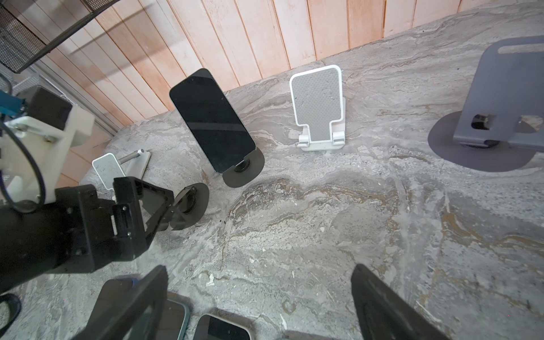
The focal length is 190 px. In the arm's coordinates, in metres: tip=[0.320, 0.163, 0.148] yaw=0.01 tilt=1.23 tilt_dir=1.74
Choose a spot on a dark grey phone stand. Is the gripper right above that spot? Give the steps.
Dark grey phone stand: pixel (240, 174)
Going straight down, the gripper lands at: (312, 309)
Error right in the picture ≈ -0.086 m
Error up in the picture ≈ 0.187 m
Picture right, in the arm's axes = (cos(yaw), sin(yaw)) = (cos(0.01), sin(0.01)) = (1.000, 0.010)
Picture up, in the arm's axes = (-sin(yaw), cos(yaw)) = (-0.010, 1.000)
Move = error right · picture right + error up · picture up = -0.086 · (1.000, 0.010) + 0.187 · (-0.010, 1.000) = (-0.088, 0.186) m
Target = tip + move = (0.320, 0.163) + (-0.088, 0.186) = (0.232, 0.349) m
Distance to move = √((-0.088)² + 0.186²) = 0.206 m
Lined up (within 0.02 m)? 0.206 ≥ 0.02, so no
